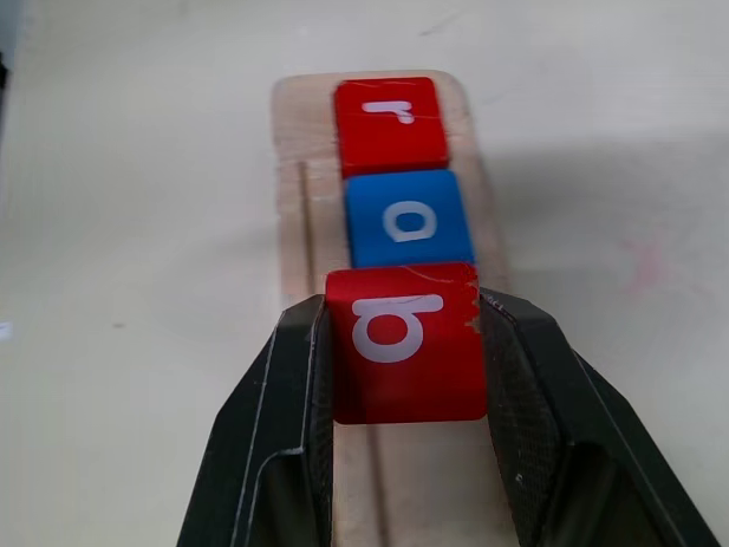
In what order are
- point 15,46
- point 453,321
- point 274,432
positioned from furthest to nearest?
point 15,46
point 453,321
point 274,432

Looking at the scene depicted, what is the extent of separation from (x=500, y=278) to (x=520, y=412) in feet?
0.250

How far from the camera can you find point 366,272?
99 mm

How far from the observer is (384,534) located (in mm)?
107

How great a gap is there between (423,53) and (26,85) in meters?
0.163

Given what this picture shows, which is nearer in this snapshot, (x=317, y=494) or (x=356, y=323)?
(x=317, y=494)

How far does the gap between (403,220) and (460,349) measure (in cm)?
4.5

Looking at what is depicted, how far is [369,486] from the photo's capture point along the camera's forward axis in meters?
0.110

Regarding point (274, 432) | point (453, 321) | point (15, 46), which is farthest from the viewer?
point (15, 46)

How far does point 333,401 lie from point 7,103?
0.618 ft

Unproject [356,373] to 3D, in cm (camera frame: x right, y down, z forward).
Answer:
(-0.2, 2.0, 9.4)

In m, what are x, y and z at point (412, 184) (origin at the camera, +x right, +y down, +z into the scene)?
(0.014, -0.025, 0.129)

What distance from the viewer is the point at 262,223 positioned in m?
0.153

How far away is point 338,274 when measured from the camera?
99mm

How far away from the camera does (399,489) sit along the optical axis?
109mm

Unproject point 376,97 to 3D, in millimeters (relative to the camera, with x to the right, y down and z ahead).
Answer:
(4, -53, 140)

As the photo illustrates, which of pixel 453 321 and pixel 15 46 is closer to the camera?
pixel 453 321

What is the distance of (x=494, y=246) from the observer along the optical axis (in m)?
0.147

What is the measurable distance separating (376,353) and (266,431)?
35mm

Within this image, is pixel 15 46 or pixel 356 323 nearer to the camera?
pixel 356 323

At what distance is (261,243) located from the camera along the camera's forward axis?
15.1 cm

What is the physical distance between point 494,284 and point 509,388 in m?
0.069

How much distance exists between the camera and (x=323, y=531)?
69mm
